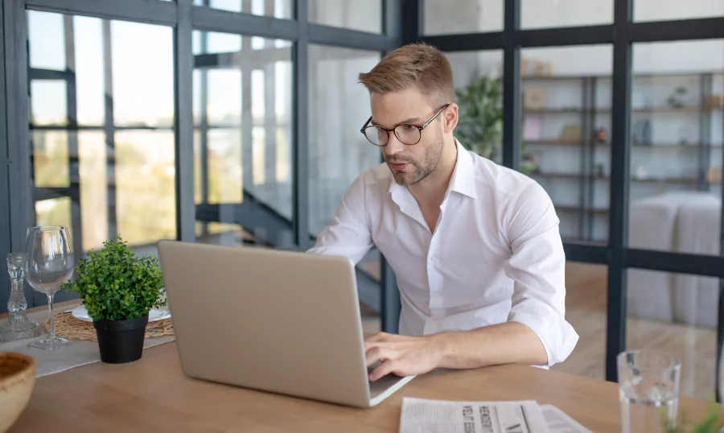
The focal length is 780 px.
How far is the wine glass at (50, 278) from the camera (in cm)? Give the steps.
Edges: (49, 225), (49, 349)
Real span: about 28.3 cm
Span in pixels = 349 - 225 = 124 px
Depth = focal length * real span / span in pixels = 780 * 28.3 / 124 = 178.0 cm
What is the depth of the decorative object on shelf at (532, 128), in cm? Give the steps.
Edges: (532, 114), (532, 140)
Real span: about 11.7 cm
Span in pixels = 140 - 114 = 26 px
Depth = focal length * real span / span in pixels = 780 * 11.7 / 26 = 351.0 cm
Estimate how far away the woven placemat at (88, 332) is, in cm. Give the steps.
Edges: (54, 324), (173, 332)
Real span: about 29.2 cm
Span in pixels = sqrt((173 - 54)^2 + (332 - 324)^2) = 119 px
Depth = focal length * real span / span in pixels = 780 * 29.2 / 119 = 191.4 cm
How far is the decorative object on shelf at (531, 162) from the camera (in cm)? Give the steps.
Edges: (530, 152), (530, 176)
Real span: about 10.6 cm
Span in pixels = 176 - 152 = 24 px
Depth = focal length * real span / span in pixels = 780 * 10.6 / 24 = 344.5 cm
